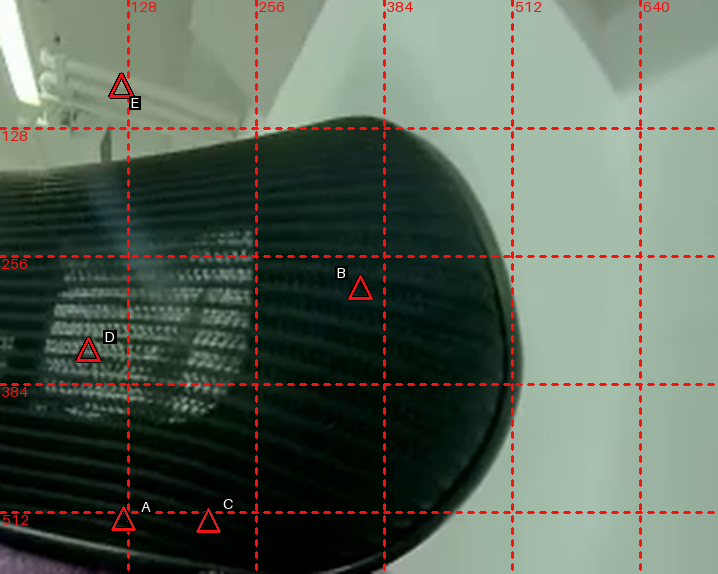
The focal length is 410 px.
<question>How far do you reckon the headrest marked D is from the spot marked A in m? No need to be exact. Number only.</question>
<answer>0.05</answer>
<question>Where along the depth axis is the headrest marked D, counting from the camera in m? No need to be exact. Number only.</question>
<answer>0.10</answer>
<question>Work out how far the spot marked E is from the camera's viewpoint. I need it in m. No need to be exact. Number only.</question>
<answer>2.30</answer>
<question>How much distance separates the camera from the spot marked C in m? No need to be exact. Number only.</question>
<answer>0.08</answer>
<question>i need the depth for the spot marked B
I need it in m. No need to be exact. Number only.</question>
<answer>0.11</answer>
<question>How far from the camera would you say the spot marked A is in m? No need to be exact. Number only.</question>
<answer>0.08</answer>
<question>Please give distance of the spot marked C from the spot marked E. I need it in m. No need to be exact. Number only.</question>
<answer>2.93</answer>
